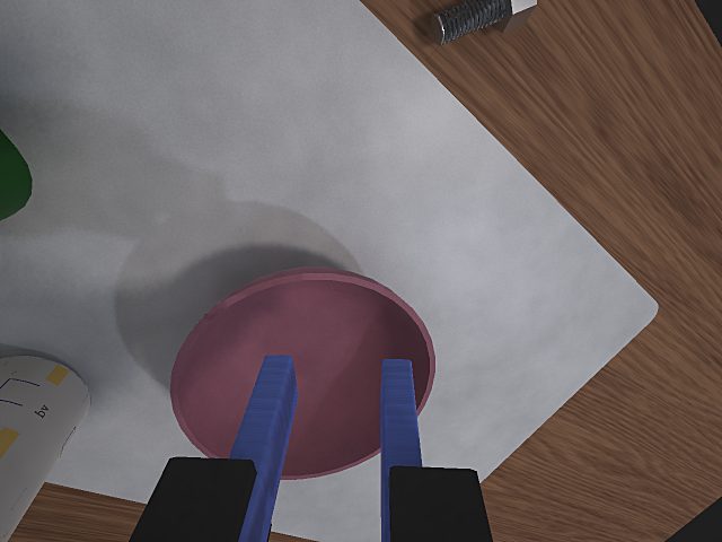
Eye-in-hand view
distance camera the spot at pixel column 86, row 351

18.5 cm

Between the bowl at pixel column 326, row 363 and the spot at pixel column 257, row 107, what's the distance?

14.2 cm

What's the spatial distance between the bolt at pixel column 480, row 17 and the spot at pixel column 592, row 497?

43.2 cm

The bolt at pixel column 480, row 17 — depth?

14.6 cm

Along the viewing direction, how far away is the spot at pixel column 218, row 162?

16.1 cm

Which is further off, the spot at pixel column 10, row 329 or the spot at pixel column 592, row 497?

the spot at pixel column 592, row 497

need distance the spot at pixel column 10, row 329 to the spot at pixel column 137, row 156

10.9 cm

